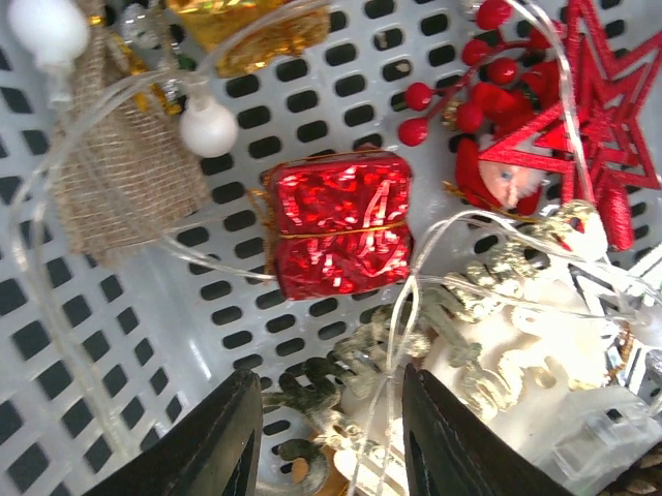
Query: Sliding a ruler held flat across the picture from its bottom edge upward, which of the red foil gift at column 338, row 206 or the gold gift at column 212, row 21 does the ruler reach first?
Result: the red foil gift
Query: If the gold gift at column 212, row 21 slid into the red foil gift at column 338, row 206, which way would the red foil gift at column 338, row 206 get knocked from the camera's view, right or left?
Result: right
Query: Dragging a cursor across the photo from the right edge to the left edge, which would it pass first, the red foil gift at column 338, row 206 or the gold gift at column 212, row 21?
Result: the red foil gift
